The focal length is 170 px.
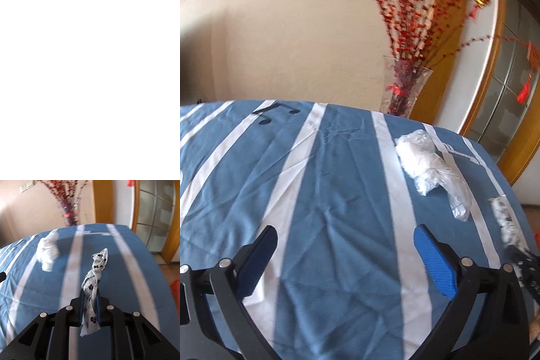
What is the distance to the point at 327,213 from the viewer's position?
0.164 meters

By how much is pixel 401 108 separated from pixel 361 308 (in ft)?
1.487

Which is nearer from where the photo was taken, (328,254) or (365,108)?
(328,254)

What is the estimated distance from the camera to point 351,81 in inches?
25.80

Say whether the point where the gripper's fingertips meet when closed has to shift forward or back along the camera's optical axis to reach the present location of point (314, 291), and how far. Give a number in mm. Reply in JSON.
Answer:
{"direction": "back", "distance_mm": 21}

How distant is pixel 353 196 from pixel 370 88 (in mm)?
655

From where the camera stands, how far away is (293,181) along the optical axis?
182mm

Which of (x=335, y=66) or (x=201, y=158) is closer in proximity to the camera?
(x=201, y=158)

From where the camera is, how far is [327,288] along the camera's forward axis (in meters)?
0.113

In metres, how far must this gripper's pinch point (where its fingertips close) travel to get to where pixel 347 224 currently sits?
0.030

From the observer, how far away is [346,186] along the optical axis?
19.5 centimetres

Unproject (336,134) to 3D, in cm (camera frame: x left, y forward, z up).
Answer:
(3.8, 27.0, 7.5)

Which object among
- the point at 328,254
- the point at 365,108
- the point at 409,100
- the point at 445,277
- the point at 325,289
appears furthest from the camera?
the point at 365,108

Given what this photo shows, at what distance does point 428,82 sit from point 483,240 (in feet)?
2.307

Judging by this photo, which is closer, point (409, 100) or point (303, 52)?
point (409, 100)

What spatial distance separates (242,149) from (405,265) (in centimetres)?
25.5

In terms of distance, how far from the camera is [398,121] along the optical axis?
364mm

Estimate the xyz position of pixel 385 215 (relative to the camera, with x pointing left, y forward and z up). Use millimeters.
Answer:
(-27, 177, -37)

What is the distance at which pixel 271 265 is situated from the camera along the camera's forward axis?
11.4 cm

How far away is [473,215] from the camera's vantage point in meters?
0.203

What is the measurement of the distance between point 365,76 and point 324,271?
0.740 m

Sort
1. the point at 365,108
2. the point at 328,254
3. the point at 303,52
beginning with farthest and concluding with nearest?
the point at 365,108, the point at 303,52, the point at 328,254

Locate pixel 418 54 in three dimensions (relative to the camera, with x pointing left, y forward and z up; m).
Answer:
(-0.146, 0.305, 0.295)

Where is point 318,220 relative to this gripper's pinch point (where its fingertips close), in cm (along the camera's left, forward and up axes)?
(2.8, 2.6, -0.2)

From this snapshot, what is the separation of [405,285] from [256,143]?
0.262m

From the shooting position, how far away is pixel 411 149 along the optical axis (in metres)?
0.227

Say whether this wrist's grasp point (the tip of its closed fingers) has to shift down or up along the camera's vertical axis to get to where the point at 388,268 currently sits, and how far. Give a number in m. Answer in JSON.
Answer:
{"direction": "down", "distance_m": 0.042}
